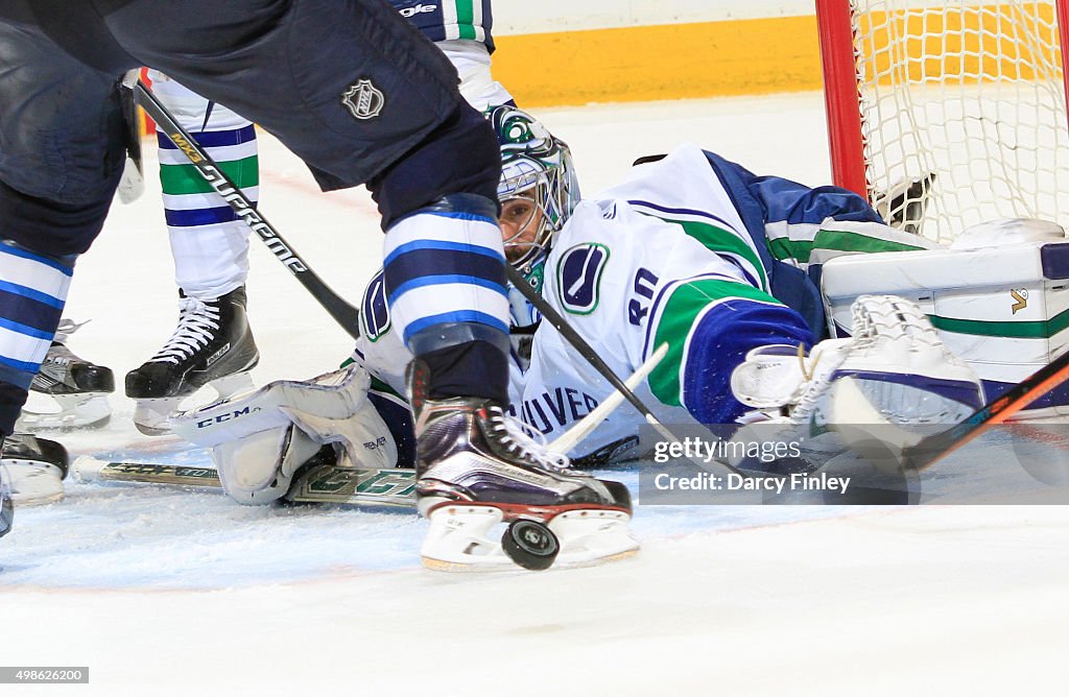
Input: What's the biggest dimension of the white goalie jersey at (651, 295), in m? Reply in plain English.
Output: End to end, the white goalie jersey at (651, 295) spans about 0.860 metres.
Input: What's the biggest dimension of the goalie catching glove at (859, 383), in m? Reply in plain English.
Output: End to end, the goalie catching glove at (859, 383) spans about 0.362 metres.
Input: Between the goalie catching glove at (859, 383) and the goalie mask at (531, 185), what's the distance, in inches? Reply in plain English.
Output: Straight-line distance, the goalie catching glove at (859, 383) to the goalie mask at (531, 185): 32.6 inches.
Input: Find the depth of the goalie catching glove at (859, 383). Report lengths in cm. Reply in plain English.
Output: Looking through the camera, the goalie catching glove at (859, 383) is about 330.4 centimetres away.
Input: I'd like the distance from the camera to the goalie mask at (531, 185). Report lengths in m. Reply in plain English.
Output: Along the camera's viewing axis, the goalie mask at (531, 185) is 3.857 metres out.
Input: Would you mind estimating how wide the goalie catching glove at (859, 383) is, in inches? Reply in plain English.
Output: The goalie catching glove at (859, 383) measures 8.4 inches across.
